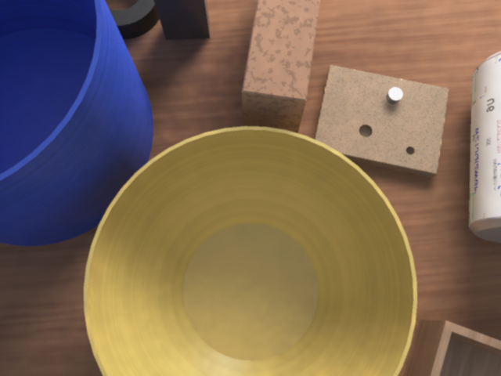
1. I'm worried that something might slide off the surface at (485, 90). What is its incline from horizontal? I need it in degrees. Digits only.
74
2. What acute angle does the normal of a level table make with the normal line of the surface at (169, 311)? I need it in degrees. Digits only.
40
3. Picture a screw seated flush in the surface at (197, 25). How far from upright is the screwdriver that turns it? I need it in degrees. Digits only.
90
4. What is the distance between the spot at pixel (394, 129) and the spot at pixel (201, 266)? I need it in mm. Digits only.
159
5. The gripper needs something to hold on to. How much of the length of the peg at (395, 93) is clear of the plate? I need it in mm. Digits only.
7
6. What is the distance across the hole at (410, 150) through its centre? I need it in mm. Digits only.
6
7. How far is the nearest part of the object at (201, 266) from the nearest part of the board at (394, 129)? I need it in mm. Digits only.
39
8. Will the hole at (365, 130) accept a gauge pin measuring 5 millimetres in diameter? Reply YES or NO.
YES
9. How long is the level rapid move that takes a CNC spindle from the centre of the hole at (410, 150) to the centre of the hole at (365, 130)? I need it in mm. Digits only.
33
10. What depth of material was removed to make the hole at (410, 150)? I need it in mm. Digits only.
4
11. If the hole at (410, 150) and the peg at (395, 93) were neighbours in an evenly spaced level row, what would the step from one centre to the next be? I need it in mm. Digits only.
39
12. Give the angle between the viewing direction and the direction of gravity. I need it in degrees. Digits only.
14
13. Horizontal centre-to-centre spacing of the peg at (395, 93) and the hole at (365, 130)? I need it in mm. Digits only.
31
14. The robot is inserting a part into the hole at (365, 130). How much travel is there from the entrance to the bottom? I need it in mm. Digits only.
5
